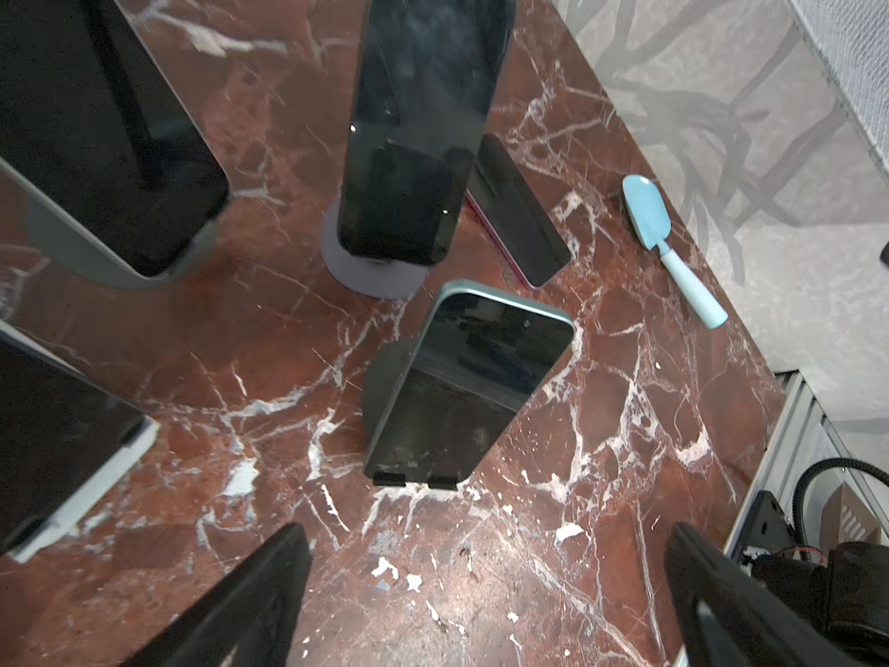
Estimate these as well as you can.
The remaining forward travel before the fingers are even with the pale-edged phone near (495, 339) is 9.1cm.
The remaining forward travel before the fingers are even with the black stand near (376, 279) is 21.3cm.
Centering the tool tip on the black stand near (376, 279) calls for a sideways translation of 8.5cm to the left.
